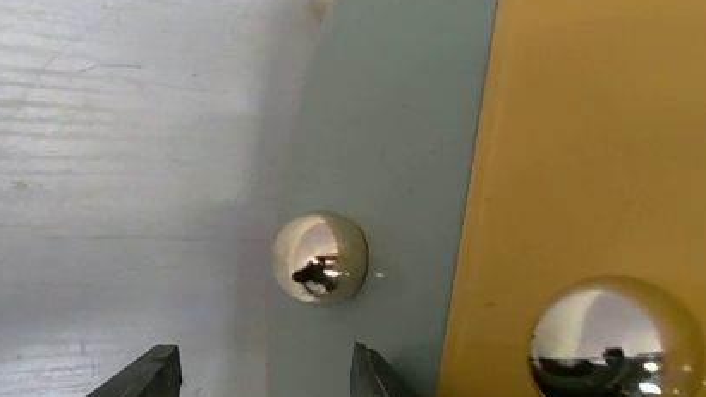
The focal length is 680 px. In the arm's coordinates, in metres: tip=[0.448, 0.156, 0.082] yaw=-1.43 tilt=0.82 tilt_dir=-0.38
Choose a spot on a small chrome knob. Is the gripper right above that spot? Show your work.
Small chrome knob: at (320, 253)
Where the gripper would land: (175, 308)
Error right in the picture ≈ 0.010 m
Error up in the picture ≈ 0.026 m
Picture right, in the arm's axes = (cos(yaw), sin(yaw)) = (cos(-1.43), sin(-1.43)) = (0.140, -0.990)
Picture up, in the arm's axes = (-sin(yaw), cos(yaw)) = (0.990, 0.140)
Move = error right · picture right + error up · picture up = 0.010 · (0.140, -0.990) + 0.026 · (0.990, 0.140) = (0.027, -0.006) m
New position = tip + move = (0.448, 0.156) + (0.027, -0.006) = (0.475, 0.150) m
Length of the move = √(0.027² + (-0.006)²) = 0.028 m
Lined up (within 0.02 m)? 0.028 ≥ 0.02, so no
